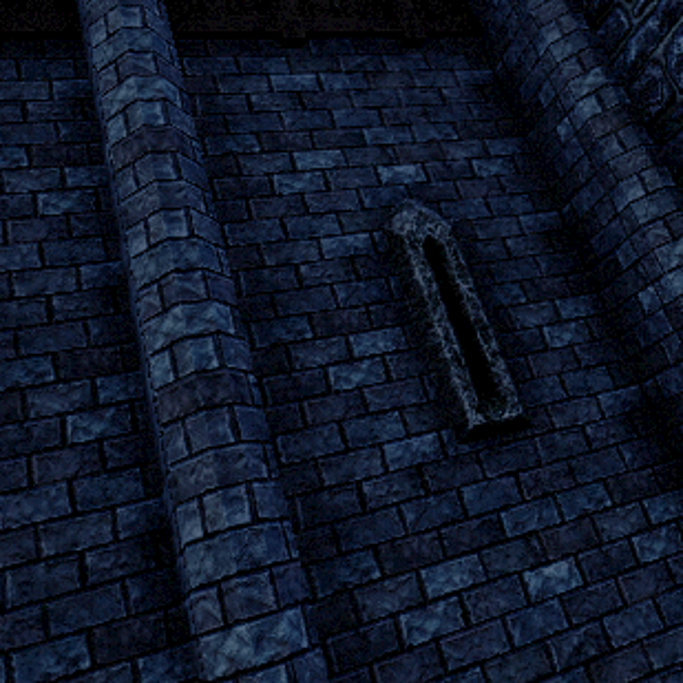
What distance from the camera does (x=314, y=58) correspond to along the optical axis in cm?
560

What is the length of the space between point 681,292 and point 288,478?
2867mm

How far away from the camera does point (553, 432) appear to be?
4815mm

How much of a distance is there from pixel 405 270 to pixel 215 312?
69.6 inches

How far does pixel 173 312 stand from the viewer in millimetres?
3573

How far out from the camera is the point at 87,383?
413 cm

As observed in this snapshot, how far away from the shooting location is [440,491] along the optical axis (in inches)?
175

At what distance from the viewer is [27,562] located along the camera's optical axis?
3715mm

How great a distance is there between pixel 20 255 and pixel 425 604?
10.4ft

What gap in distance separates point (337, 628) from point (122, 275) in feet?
7.99

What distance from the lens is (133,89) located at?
4.01m

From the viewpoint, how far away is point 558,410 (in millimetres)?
4892

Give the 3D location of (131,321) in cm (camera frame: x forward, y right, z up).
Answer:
(434, -128, 14)

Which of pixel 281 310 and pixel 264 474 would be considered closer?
pixel 264 474

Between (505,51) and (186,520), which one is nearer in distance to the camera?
(186,520)

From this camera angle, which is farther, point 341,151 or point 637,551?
point 341,151

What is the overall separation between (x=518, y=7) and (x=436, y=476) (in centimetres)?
393

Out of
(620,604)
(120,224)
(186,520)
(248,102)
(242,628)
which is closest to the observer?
(242,628)

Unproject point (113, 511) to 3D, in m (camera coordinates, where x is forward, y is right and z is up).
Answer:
(3.91, -1.22, -0.90)

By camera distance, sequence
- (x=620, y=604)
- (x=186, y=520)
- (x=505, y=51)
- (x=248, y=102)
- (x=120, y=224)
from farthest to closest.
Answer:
(x=505, y=51) → (x=248, y=102) → (x=620, y=604) → (x=120, y=224) → (x=186, y=520)

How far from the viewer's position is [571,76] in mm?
5293

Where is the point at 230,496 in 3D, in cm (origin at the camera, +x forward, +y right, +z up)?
(328, -50, -68)

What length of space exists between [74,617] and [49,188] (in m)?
2.58
